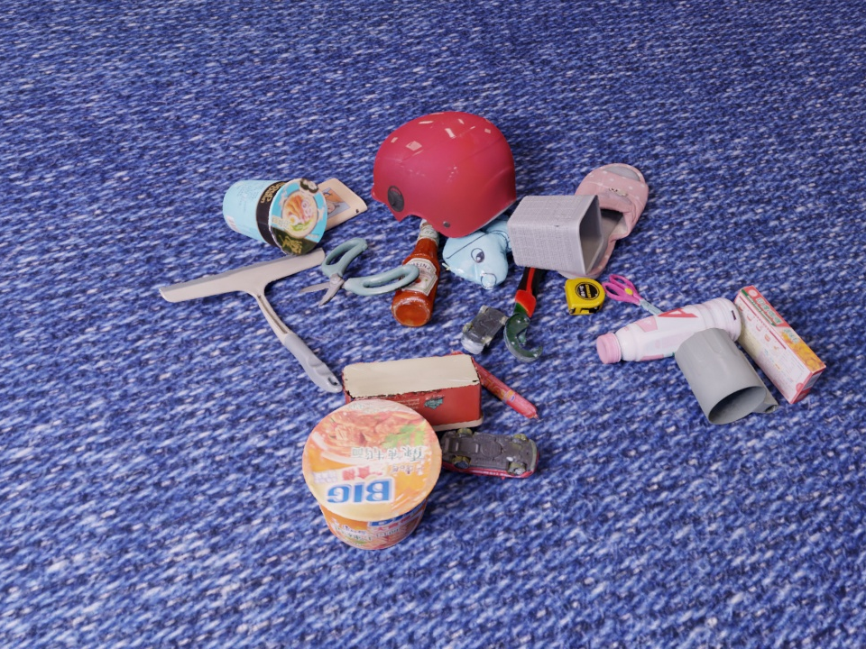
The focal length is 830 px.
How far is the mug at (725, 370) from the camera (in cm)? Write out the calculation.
Edges: (692, 335), (745, 416)
True size: about 13.0 cm
Size in the image = sqrt((745 - 692)^2 + (416 - 335)^2) = 97 px
Distance from the camera = focal length * true size / size in the image = 830 * 13.0 / 97 = 111.2 cm
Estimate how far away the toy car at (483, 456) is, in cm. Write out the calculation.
Edges: (441, 448), (538, 458)
True size: about 11.9 cm
Size in the image = sqrt((538 - 441)^2 + (458 - 448)^2) = 98 px
Distance from the camera = focal length * true size / size in the image = 830 * 11.9 / 98 = 100.8 cm
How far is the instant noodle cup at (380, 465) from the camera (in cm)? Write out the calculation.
Edges: (372, 399), (372, 549)
True size: about 17.1 cm
Size in the image = 549 - 399 = 150 px
Distance from the camera = focal length * true size / size in the image = 830 * 17.1 / 150 = 94.6 cm
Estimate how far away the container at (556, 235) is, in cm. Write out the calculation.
Edges: (508, 234), (603, 234)
True size: about 13.7 cm
Size in the image = 603 - 508 = 95 px
Distance from the camera = focal length * true size / size in the image = 830 * 13.7 / 95 = 119.7 cm
